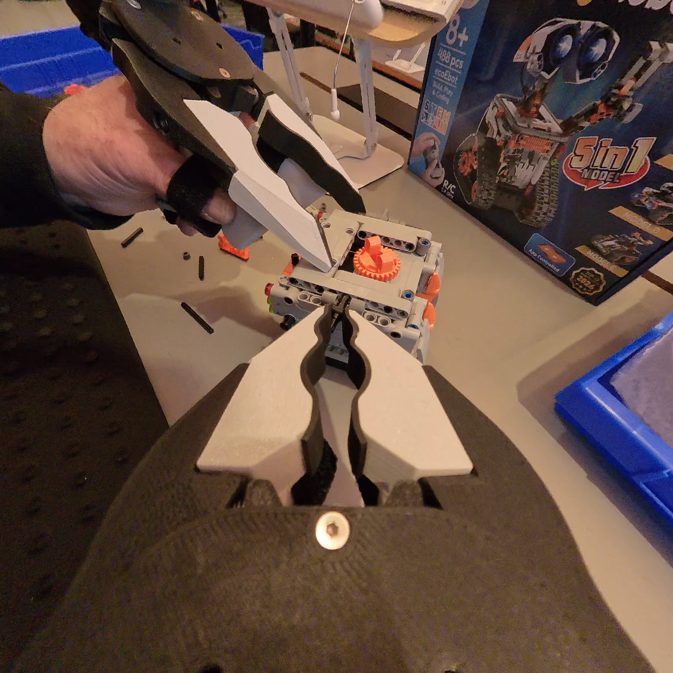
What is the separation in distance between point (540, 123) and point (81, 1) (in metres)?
0.348

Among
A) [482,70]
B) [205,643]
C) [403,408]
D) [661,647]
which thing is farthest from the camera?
[482,70]

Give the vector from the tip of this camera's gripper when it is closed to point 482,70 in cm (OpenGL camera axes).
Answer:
(15.0, 25.9, -13.9)

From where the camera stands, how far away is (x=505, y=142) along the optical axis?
0.992ft

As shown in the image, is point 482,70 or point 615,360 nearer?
point 615,360

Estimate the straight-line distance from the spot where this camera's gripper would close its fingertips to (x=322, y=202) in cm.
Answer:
28.6

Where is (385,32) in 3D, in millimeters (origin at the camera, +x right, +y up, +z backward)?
(46, 285, -265)

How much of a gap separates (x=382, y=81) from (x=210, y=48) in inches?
26.85

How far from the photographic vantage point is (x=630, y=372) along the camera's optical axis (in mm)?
205

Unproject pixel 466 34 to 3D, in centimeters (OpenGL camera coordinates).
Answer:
(13.3, 30.9, -28.9)

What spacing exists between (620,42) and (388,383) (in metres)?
0.323

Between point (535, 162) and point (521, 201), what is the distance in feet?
0.128

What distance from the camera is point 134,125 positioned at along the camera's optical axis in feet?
0.498

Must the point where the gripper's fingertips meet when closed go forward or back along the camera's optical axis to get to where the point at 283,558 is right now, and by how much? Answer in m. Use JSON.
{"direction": "back", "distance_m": 0.106}

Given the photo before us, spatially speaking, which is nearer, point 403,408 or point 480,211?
point 403,408

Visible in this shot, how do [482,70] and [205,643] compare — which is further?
[482,70]

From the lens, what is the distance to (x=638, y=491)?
0.204 meters

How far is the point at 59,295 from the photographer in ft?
0.812

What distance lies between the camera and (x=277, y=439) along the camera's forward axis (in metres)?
0.069

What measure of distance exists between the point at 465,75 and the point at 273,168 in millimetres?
268

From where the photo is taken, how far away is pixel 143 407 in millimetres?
204

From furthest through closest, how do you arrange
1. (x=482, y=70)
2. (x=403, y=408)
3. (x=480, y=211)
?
(x=480, y=211), (x=482, y=70), (x=403, y=408)

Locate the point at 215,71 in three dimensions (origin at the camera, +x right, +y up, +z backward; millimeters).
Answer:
(-64, 140, -149)

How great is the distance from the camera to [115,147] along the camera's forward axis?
0.499ft

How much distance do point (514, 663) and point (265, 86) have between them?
25.9cm

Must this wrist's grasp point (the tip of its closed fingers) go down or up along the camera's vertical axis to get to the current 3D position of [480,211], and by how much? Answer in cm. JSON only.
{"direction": "up", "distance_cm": 14.7}

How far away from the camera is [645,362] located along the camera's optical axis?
0.641 ft
